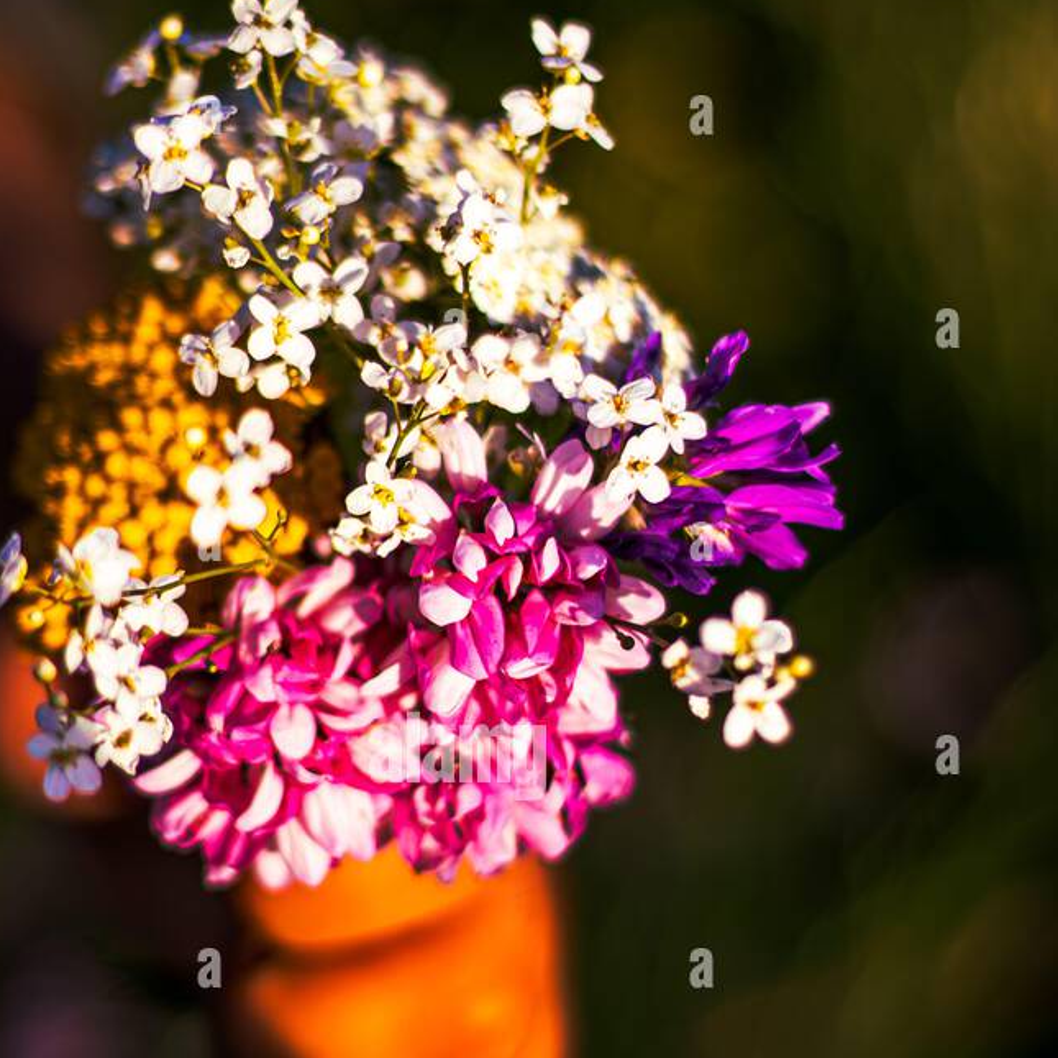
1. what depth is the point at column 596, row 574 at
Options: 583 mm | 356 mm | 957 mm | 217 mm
217 mm
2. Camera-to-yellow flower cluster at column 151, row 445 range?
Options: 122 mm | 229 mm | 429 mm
229 mm
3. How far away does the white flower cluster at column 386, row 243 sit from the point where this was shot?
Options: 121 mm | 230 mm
230 mm
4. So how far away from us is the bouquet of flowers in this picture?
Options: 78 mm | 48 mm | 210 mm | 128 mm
210 mm
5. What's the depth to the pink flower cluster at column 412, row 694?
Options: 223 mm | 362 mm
223 mm
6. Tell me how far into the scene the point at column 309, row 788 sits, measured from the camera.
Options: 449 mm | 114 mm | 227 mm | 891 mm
227 mm
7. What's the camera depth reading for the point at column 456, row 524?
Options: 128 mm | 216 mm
216 mm
